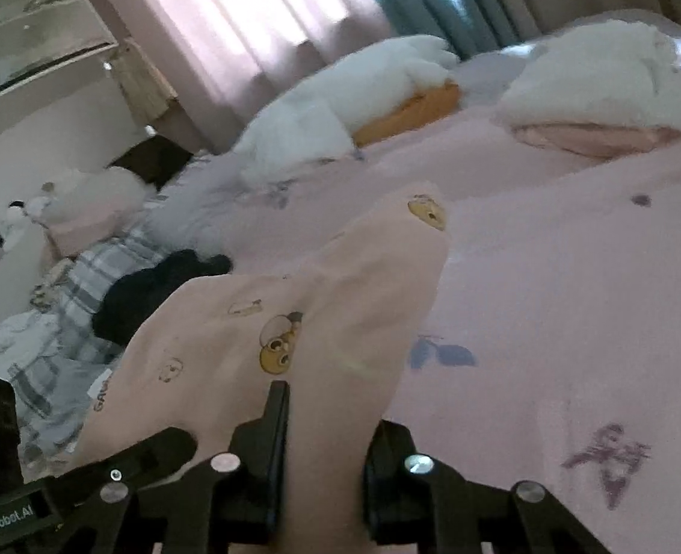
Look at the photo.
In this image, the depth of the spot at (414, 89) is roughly 0.626 m.
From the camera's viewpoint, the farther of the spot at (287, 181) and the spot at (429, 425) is the spot at (287, 181).
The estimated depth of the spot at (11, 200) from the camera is 0.926 m.
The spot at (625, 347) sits 0.192 m from the camera.
